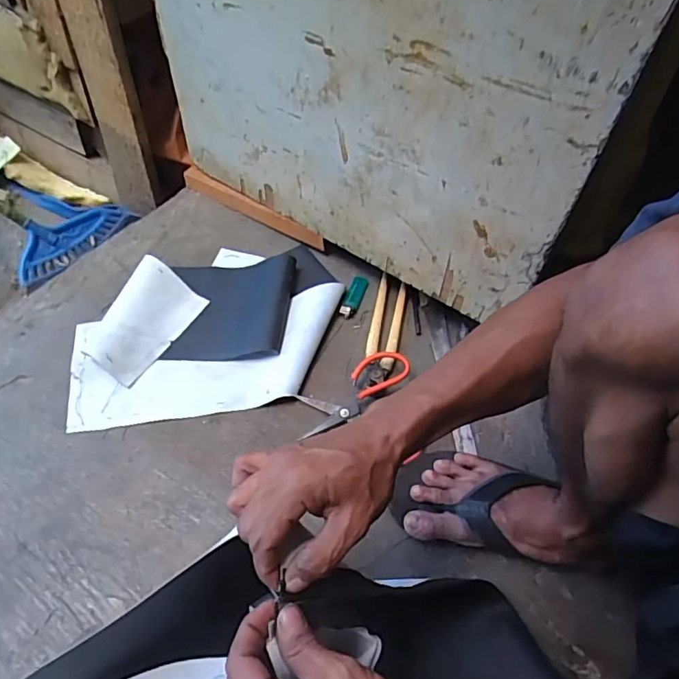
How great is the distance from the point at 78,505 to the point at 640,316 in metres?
0.596

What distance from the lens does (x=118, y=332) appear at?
27.63 inches

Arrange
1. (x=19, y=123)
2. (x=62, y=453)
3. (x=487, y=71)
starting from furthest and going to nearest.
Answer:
(x=19, y=123), (x=62, y=453), (x=487, y=71)

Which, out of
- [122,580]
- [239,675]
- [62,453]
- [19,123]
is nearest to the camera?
[239,675]

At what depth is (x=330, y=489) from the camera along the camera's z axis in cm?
34.5

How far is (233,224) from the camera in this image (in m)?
0.884

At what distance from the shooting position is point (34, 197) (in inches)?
41.46

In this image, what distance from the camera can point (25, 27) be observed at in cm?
82.8

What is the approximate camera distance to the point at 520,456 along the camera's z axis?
2.230ft

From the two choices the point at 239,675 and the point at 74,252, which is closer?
the point at 239,675

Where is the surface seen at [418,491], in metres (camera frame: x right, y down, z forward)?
(0.093, 0.178, 0.619)

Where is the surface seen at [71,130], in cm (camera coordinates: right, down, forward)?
(-49.7, -38.7, 97.1)

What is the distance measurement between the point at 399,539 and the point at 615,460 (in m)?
0.313

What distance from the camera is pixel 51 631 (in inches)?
20.70

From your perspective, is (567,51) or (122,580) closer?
(567,51)

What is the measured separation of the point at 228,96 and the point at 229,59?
0.184 ft

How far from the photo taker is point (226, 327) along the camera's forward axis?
2.456ft

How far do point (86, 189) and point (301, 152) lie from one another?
56.7cm

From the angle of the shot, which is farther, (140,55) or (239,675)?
(140,55)

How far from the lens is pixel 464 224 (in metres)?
0.645

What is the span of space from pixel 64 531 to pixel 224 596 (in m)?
0.273

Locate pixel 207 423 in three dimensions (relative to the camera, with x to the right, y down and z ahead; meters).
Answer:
(-0.169, 0.107, 0.671)

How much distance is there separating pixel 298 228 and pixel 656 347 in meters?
0.651
